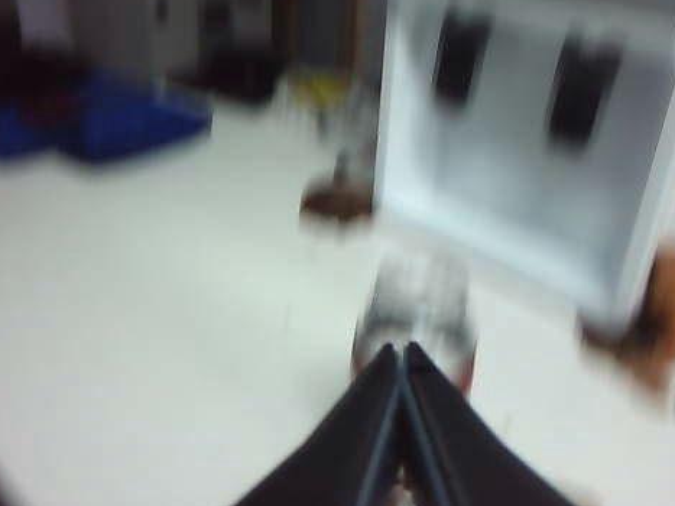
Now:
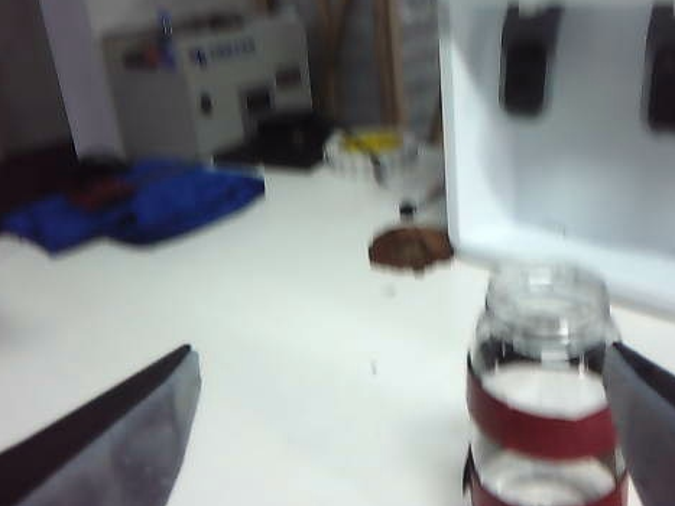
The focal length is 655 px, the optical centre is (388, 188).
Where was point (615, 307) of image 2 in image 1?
[501, 280]
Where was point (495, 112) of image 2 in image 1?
[427, 96]
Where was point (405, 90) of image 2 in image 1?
[366, 24]
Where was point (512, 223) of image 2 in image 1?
[430, 193]
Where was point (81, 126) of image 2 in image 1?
[29, 11]
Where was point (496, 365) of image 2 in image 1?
[376, 330]
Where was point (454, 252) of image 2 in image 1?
[376, 218]
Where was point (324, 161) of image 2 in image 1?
[273, 99]
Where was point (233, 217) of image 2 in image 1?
[178, 148]
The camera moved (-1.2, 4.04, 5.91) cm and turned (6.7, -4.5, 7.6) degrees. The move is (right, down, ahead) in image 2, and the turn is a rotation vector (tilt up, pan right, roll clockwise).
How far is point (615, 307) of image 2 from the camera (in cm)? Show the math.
In image 1: (501, 280)
Lens distortion: small
Corrected for the turn = (501, 280) rotated by (-6.7, 4.5, -7.6) degrees = (575, 342)
Parallax in x = 575 - 615 = -40 px
Pixels from centre = 575 - 388 = 187 px
Depth = (focal length * move right - pixels from centre * move ahead) / parallax = (655 * (-1.2) - 187 * 5.91) / (-40) = (-786 - 1105.17) / (-40) = -1891.17 / (-40) = 47.3 cm
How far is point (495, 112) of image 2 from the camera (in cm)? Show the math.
In image 1: (427, 96)
Lens distortion: small
Corrected for the turn = (427, 96) rotated by (-6.7, 4.5, -7.6) degrees = (471, 165)
Parallax in y = 165 - 112 = 53 px
Pixels from centre = 165 - 188 = -23 px
Depth = (focal length * move down - pixels from centre * move ahead) / parallax = (655 * 4.04 - (-23) * 5.91) / 53 = (2646.2 - (-135.93)) / 53 = 2782.13 / 53 = 52.5 cm
